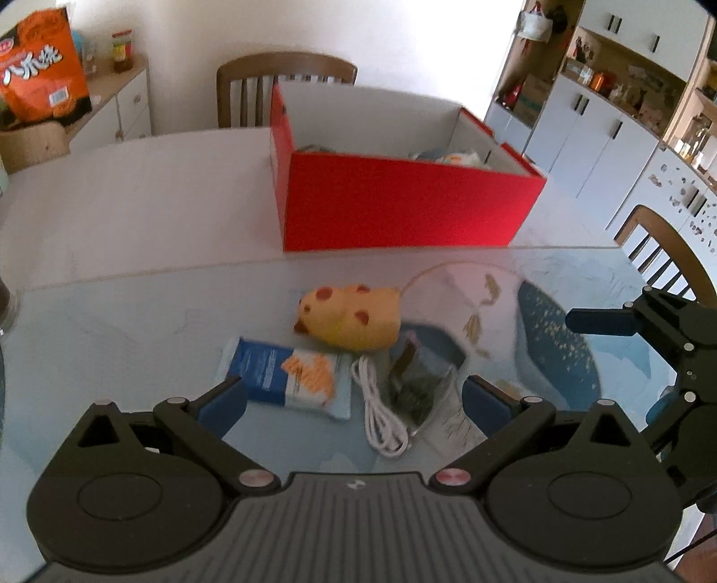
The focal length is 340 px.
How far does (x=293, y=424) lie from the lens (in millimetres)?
215

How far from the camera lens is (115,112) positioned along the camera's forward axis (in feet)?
1.841

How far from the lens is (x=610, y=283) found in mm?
408

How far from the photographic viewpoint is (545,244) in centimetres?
42.3

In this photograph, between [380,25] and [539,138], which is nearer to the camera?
[380,25]

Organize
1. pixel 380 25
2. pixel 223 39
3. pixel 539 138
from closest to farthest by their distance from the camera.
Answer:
pixel 223 39 → pixel 380 25 → pixel 539 138

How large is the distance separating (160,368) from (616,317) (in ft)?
1.058

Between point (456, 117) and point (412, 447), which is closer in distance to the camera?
point (412, 447)

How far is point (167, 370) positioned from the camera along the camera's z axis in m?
0.218

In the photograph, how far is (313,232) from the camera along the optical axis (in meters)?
0.300

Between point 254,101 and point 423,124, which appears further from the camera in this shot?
point 254,101

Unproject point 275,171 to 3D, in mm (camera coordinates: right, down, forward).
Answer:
(-90, -145, 354)

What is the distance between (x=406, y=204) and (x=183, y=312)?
218 mm

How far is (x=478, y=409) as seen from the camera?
4.65 inches

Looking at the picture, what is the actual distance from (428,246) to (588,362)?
0.737 ft

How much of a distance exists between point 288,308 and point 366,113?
0.305m

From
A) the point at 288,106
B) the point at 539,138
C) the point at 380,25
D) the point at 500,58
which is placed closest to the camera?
the point at 288,106

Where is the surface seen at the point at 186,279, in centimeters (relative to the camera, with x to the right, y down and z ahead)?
(-15.0, -1.8, 27.3)

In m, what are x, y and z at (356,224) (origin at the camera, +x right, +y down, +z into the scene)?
(0.002, -0.069, 0.304)

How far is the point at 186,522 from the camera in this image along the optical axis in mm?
42

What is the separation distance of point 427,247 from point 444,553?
339 millimetres

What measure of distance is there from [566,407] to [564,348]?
0.072m

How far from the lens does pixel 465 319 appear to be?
30.3 centimetres
